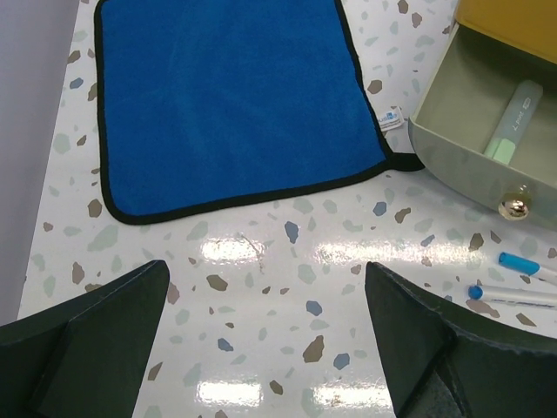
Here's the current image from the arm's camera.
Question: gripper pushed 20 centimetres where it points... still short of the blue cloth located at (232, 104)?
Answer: Yes

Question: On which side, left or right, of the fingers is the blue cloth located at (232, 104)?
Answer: left

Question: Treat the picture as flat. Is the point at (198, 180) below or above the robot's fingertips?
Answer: Above

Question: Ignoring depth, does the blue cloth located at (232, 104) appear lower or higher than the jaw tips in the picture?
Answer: Higher

